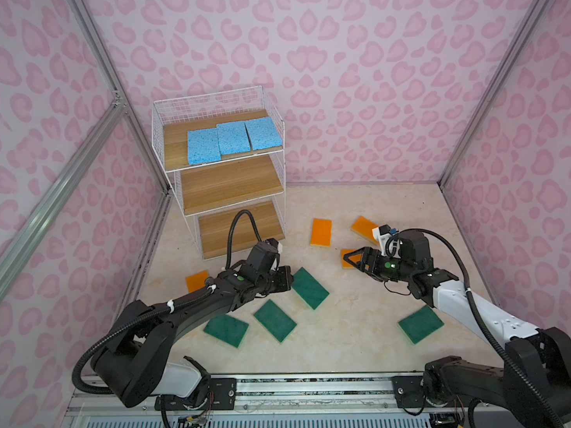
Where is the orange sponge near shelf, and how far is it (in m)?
(321, 229), 1.073 m
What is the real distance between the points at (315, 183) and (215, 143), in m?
0.60
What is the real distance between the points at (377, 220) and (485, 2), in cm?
70.6
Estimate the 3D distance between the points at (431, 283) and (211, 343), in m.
0.61
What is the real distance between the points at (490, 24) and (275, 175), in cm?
73.6
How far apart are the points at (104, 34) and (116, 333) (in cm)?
83.2
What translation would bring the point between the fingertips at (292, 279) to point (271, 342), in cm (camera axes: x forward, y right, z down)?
-3.8, -6.1, 17.4
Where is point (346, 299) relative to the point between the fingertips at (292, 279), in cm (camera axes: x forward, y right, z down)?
4.1, 17.0, 7.5
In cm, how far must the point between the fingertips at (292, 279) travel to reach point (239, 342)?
23.1
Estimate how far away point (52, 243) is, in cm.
71.0
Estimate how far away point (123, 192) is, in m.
1.00
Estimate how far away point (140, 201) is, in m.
1.10
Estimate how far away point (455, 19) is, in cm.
80.5
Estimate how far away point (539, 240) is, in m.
0.81
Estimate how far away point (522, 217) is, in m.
0.87
